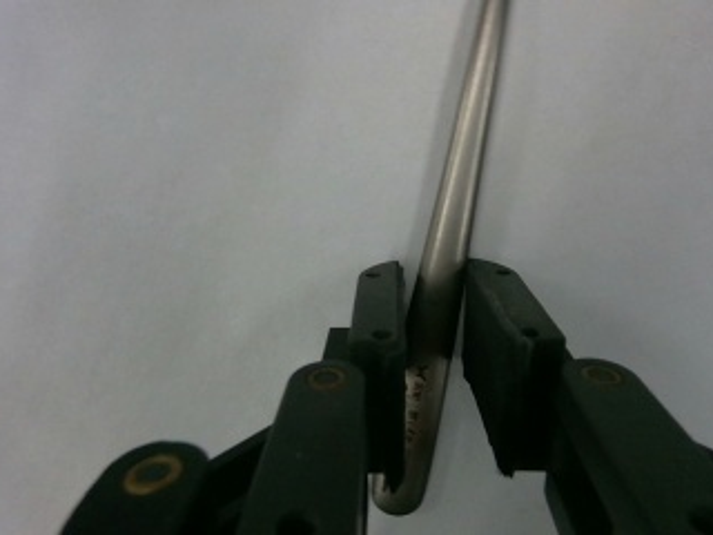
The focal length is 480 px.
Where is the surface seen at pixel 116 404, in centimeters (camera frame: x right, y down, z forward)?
(-5.6, 3.2, 11.7)

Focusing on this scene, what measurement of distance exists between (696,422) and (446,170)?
0.08 meters

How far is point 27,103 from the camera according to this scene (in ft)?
0.36

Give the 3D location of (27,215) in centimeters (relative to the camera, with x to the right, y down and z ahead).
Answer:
(-7.4, -1.2, 11.4)

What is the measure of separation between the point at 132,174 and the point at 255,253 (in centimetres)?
3.2

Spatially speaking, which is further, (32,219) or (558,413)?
(32,219)

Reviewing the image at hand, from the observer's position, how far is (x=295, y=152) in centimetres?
10.5

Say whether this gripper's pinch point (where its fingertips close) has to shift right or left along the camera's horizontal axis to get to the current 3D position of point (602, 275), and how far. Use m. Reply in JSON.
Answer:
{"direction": "right", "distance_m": 0.035}

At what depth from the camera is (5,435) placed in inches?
4.80

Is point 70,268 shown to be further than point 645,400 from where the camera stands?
Yes

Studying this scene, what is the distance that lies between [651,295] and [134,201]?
4.56 inches

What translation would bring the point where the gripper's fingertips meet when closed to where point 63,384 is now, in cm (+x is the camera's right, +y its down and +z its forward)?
(-8.8, 2.1, 0.7)

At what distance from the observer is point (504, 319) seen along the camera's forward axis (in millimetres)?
72

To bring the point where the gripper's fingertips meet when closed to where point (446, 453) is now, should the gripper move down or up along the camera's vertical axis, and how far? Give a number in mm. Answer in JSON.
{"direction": "down", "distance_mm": 36}

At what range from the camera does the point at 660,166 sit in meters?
0.10

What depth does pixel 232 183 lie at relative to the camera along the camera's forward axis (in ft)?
0.35

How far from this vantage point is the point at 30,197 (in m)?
0.11

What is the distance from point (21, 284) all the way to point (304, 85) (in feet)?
0.26

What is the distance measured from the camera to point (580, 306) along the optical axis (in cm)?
10.2

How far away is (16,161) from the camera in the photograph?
0.369ft

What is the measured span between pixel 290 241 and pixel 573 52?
7.2 centimetres

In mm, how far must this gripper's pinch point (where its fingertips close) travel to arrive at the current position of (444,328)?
21

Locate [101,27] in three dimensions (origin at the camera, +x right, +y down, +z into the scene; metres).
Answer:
(-0.054, -0.051, 0.106)

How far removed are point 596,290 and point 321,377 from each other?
6.7cm
